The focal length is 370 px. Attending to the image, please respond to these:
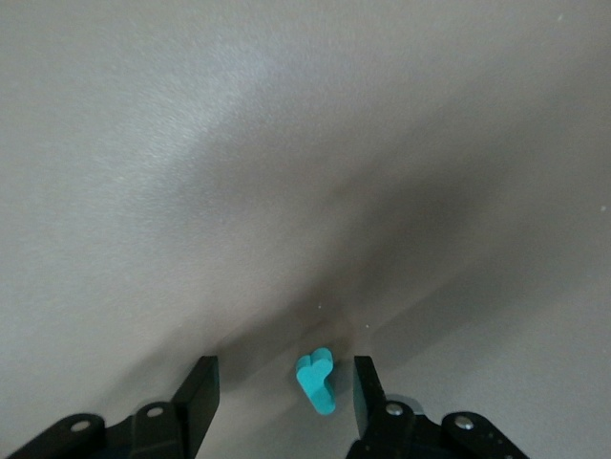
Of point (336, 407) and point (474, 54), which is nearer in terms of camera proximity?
point (474, 54)

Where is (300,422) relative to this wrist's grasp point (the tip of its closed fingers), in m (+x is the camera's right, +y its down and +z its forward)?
(0.007, 0.023, 0.002)

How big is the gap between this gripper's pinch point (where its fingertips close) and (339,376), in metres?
0.024

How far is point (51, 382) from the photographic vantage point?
0.154 metres

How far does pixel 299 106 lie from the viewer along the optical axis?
0.136m

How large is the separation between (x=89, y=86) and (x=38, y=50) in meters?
0.019

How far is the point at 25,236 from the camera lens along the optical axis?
140mm

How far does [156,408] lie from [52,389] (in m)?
0.074

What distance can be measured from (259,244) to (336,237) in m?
0.031

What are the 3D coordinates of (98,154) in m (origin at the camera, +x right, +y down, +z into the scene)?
(-0.077, -0.029, 0.135)

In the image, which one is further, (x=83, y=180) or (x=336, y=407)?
(x=336, y=407)

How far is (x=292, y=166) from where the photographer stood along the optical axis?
0.141m

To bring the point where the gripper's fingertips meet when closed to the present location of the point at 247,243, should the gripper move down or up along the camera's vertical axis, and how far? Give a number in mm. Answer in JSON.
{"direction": "up", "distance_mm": 58}

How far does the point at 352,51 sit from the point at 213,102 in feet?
0.176

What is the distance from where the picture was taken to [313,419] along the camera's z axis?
6.53 inches

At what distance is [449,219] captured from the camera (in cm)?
15.0

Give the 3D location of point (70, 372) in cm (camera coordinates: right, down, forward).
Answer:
(-10.0, 5.8, 15.3)

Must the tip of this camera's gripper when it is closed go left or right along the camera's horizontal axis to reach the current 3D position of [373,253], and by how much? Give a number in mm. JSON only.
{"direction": "right", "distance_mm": 37}

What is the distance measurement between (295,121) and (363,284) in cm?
7.0

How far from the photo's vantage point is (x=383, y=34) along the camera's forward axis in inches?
5.22

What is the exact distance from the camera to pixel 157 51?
12.9 cm

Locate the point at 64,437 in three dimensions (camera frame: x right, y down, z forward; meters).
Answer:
(-0.066, 0.055, 0.100)

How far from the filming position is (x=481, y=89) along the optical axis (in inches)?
5.48

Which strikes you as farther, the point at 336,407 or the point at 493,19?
the point at 336,407

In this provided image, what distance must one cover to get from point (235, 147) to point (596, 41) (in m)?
0.141
